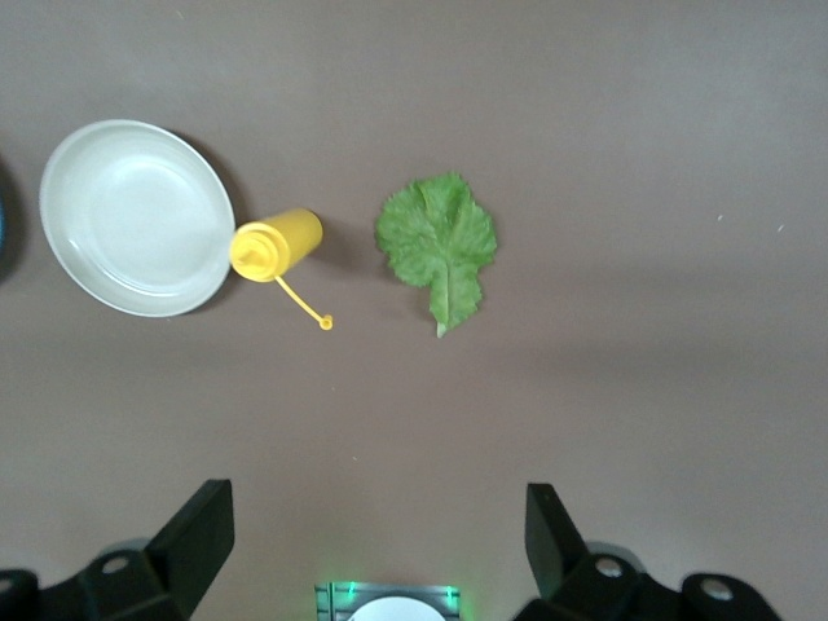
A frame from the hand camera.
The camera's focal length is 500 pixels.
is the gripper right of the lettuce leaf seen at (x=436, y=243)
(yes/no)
No
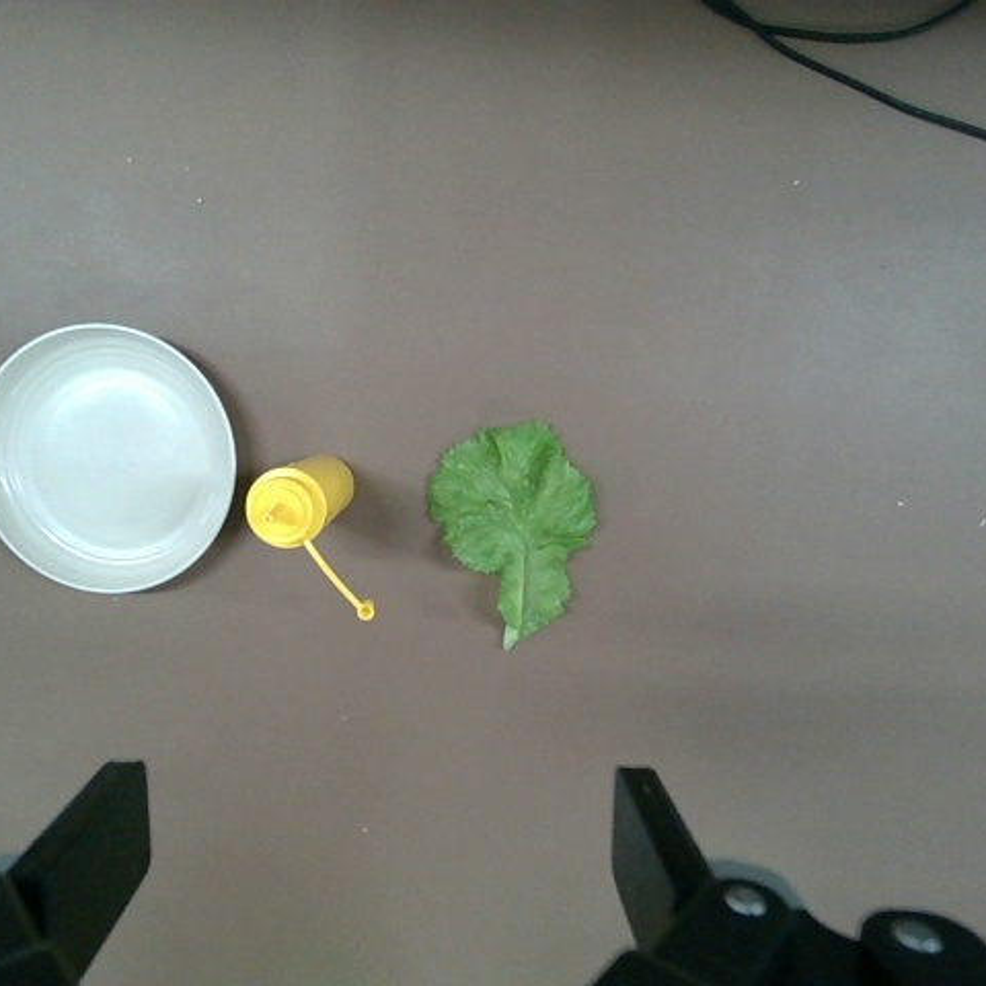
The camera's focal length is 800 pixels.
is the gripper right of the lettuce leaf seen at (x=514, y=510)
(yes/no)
No
